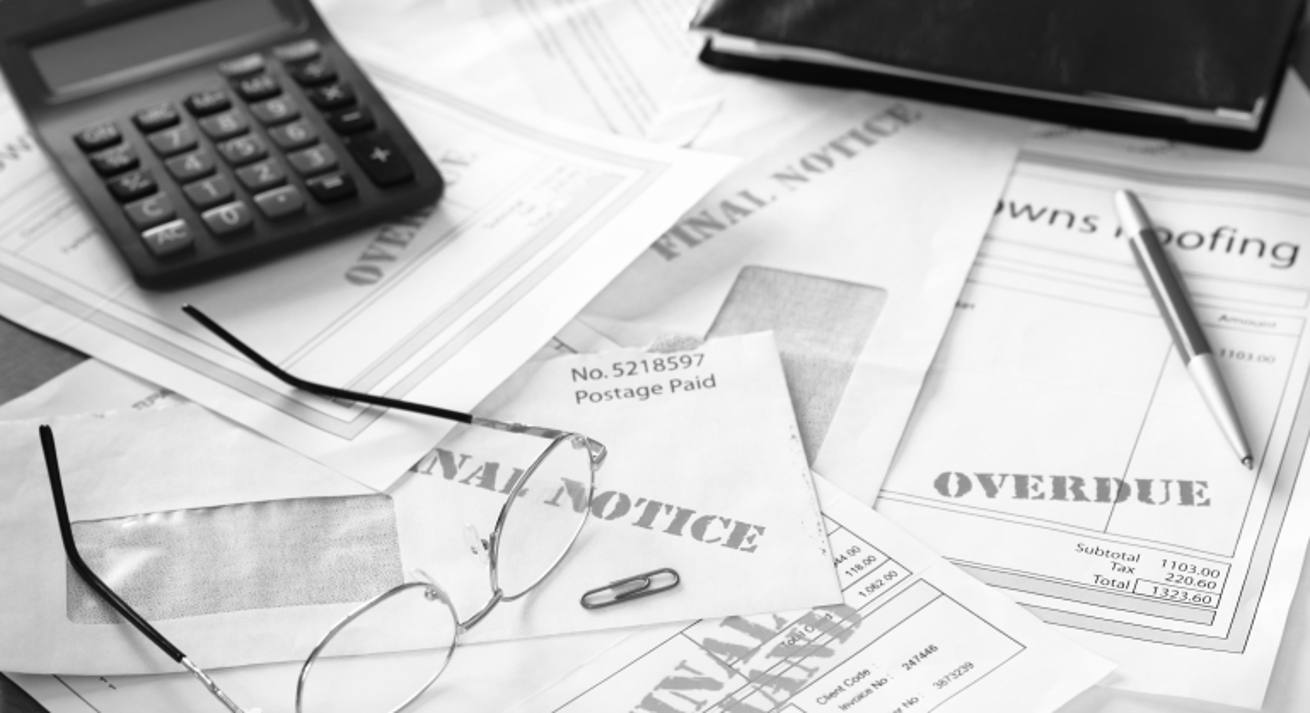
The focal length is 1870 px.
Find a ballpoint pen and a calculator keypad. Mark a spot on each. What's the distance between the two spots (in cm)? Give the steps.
Ballpoint pen: pixel (1179, 319), depth ≈ 61.5 cm
Calculator keypad: pixel (244, 149), depth ≈ 65.4 cm
Difference in the image plane ≈ 32.2 cm
Depth difference = 65.4 − 61.5 = 3.9 cm
Total distance = √(difference in the image plane² + depth difference²) = √(32.2² + 3.9²) = 32.4 cm
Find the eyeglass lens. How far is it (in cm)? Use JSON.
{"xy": [544, 517], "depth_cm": 57.1}
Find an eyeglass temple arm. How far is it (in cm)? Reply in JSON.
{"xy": [377, 398], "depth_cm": 59.8}
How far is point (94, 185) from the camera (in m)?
0.644
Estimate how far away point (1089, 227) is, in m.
0.660
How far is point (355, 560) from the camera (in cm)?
56.2
